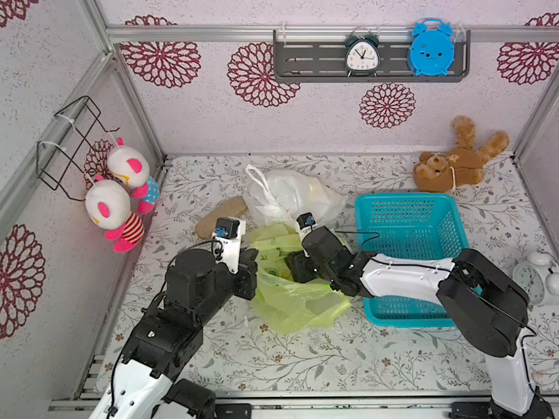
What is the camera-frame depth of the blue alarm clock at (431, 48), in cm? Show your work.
Physical span ≈ 15.0 cm
Opposite edges: (431, 19), (431, 77)
Span in pixels = 77 − 19 = 58 px
Focal length ≈ 380 px
Distance = focal length × physical span ÷ span in pixels = 380 × 15.0 ÷ 58 = 98.3 cm
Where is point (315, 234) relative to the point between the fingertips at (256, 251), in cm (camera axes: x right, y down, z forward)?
11.6, -3.3, 0.0
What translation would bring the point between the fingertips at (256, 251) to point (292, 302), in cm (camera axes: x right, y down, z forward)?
7.4, 9.1, -3.6
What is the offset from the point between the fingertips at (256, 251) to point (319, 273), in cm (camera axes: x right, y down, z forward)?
12.4, 5.3, 4.7
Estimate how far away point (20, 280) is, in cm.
70.7
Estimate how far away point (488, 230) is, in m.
1.06
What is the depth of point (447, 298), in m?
0.51
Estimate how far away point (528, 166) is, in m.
1.26
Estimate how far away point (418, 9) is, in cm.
92.4
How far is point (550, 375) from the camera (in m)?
0.82
